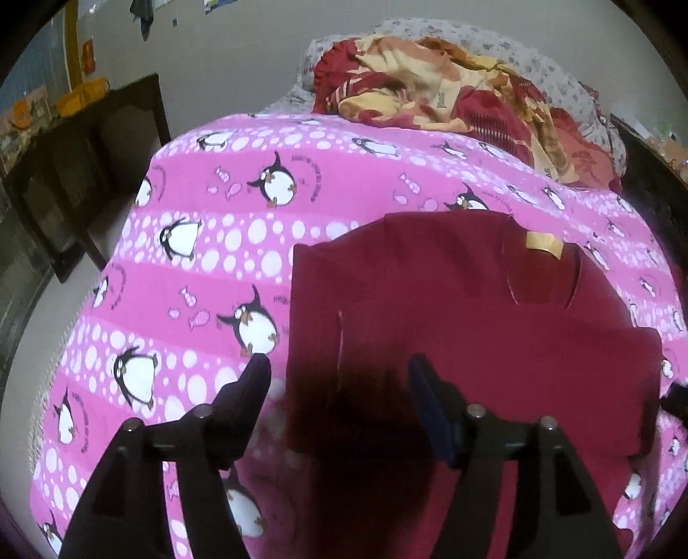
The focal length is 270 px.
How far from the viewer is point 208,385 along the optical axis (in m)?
0.169

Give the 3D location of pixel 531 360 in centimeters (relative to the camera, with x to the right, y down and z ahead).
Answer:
(14.3, 5.5, 15.4)

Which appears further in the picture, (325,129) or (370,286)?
(325,129)

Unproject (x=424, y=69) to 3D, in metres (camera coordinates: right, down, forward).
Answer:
(0.195, -0.505, 0.429)

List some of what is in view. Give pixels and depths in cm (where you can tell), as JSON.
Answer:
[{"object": "pink penguin bedsheet", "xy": [214, 267], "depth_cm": 22.2}, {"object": "dark wooden table", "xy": [135, 96]}, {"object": "yellow label", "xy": [542, 244], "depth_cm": 19.4}, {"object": "dark red small shirt", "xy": [473, 336], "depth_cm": 16.8}]

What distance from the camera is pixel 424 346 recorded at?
161 mm

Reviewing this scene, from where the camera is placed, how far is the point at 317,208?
0.760ft

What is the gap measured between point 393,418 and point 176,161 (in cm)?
33.9

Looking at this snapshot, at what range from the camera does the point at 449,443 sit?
0.068 metres

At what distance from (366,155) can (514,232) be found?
0.163m

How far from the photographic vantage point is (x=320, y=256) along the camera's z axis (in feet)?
0.696

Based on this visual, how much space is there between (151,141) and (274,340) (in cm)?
177.7

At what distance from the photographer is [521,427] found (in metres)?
0.064

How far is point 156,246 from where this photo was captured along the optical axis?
0.229 metres

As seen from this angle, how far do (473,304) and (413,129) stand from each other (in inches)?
11.47

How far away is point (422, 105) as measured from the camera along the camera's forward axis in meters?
0.381

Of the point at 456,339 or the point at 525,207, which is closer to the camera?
the point at 456,339

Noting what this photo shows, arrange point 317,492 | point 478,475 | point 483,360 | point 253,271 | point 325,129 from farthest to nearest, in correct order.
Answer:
point 325,129, point 253,271, point 483,360, point 317,492, point 478,475
